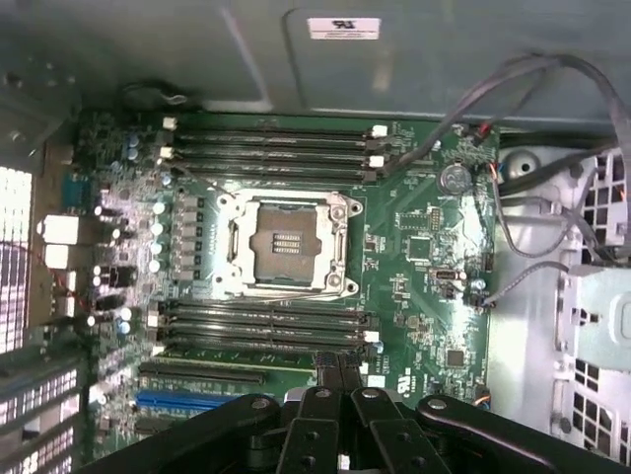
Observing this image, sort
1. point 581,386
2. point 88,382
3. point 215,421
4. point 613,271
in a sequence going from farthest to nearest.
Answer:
point 88,382 > point 581,386 > point 613,271 > point 215,421

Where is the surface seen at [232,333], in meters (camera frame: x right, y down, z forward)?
(-0.058, 0.065, 0.275)

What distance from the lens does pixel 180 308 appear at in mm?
279

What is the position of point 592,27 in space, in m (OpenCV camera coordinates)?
(0.115, -0.089, 0.160)

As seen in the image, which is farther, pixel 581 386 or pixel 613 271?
pixel 581 386

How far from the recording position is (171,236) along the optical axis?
283 mm

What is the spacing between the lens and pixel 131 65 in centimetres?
22.5

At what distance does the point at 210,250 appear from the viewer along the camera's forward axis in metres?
0.280

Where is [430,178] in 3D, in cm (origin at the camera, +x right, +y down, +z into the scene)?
(8.1, -4.4, 27.1)

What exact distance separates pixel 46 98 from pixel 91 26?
2.56 inches

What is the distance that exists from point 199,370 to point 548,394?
0.252 m

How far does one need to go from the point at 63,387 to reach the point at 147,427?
0.063m

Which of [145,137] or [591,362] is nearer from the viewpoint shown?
[591,362]

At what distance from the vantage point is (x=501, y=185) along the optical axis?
275 mm

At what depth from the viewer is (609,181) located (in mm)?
257

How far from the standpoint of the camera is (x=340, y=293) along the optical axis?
0.271 meters

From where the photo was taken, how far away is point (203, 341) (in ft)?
0.915

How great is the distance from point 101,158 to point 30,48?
0.092 meters

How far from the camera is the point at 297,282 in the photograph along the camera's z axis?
0.274 metres

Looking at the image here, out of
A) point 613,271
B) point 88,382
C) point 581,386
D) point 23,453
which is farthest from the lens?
point 88,382

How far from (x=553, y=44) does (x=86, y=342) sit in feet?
1.122

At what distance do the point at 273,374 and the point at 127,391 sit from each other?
11.0cm

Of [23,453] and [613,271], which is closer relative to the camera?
[613,271]
